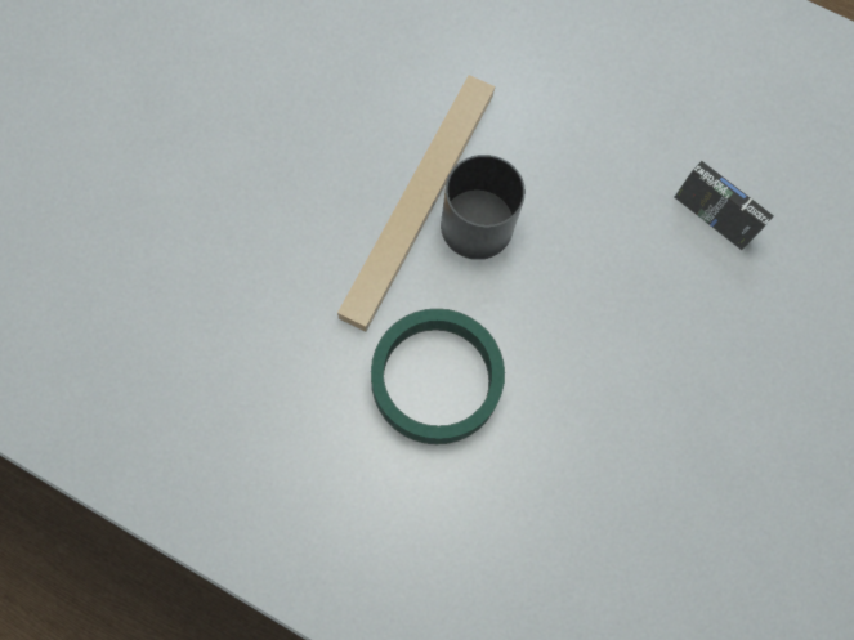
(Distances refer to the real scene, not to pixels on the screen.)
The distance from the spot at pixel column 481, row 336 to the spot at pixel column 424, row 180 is 0.132 m.
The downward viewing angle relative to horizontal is 72 deg.
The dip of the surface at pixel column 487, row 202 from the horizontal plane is 0 deg.
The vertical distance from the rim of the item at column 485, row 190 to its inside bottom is 0.054 m.
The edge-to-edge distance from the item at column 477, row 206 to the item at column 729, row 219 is 0.126 m.
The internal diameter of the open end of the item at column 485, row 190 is 0.053 m.
